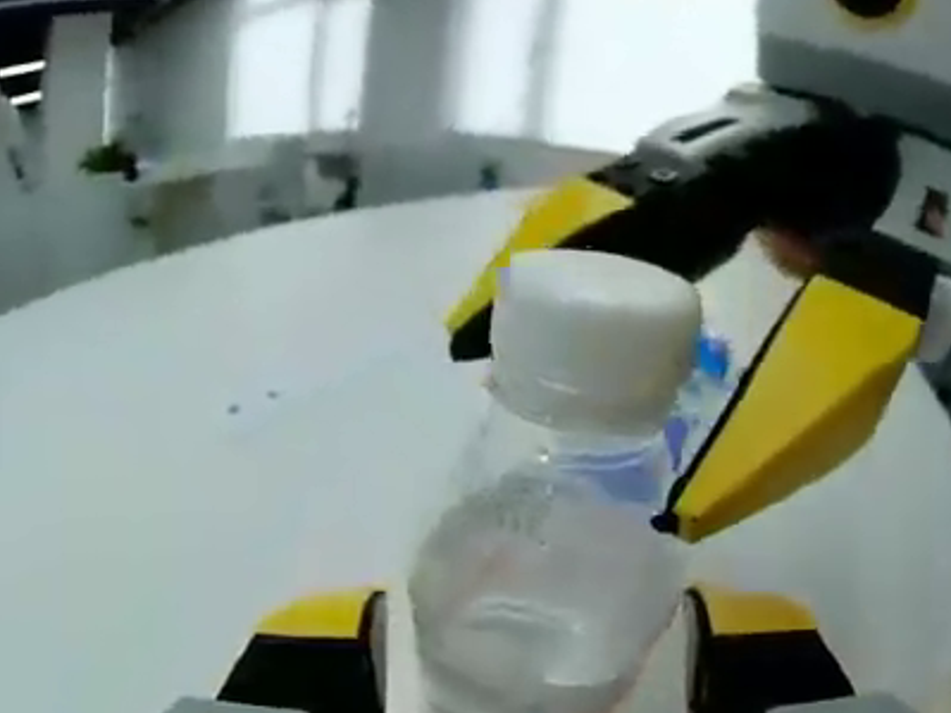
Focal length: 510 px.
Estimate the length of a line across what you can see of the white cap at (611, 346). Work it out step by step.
Physical size: about 3.0 cm
Edges: (492, 333), (694, 355)
Apparent size = sqrt((694 - 492)^2 + (355 - 333)^2) = 203 px
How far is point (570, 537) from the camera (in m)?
0.078
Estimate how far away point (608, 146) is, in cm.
235.1
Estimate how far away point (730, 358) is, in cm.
51.0
